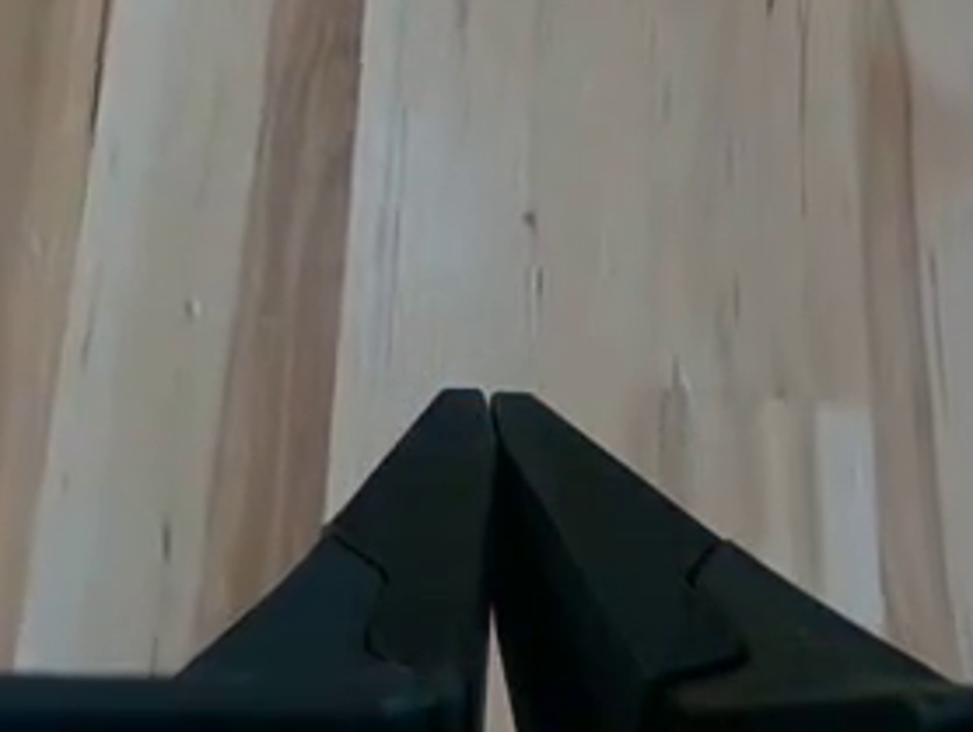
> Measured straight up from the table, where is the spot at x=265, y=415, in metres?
About 0.000 meters.
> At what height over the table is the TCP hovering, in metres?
About 0.068 meters.
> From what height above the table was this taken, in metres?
About 0.177 meters.
